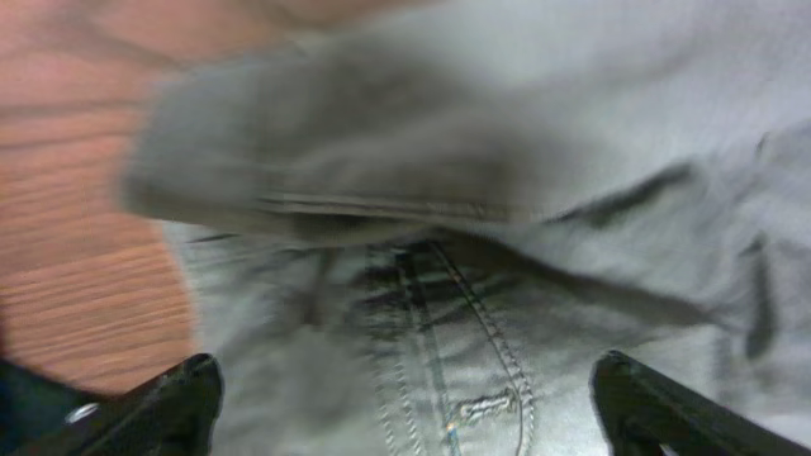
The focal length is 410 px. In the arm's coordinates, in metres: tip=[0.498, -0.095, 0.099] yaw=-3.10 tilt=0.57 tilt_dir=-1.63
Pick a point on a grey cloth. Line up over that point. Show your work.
Grey cloth: at (479, 190)
Going straight down, the gripper lands at: (391, 322)
Error right in the image ≈ 0.043 m
Error up in the image ≈ 0.066 m
Image right, in the arm's axes = (cos(yaw), sin(yaw)) = (cos(-3.10), sin(-3.10)) = (-0.999, -0.042)
Image up, in the arm's axes = (-sin(yaw), cos(yaw)) = (0.042, -0.999)
Move = error right * image right + error up * image up = 0.043 * (-0.999, -0.042) + 0.066 * (0.042, -0.999) = (-0.040, -0.068) m
Goal = tip + move = (0.498, -0.095) + (-0.040, -0.068) = (0.458, -0.163) m
Distance to move = sqrt((-0.040)^2 + (-0.068)^2) = 0.079 m
Lined up to begin with (within 0.02 m)? 0.079 >= 0.02, so no
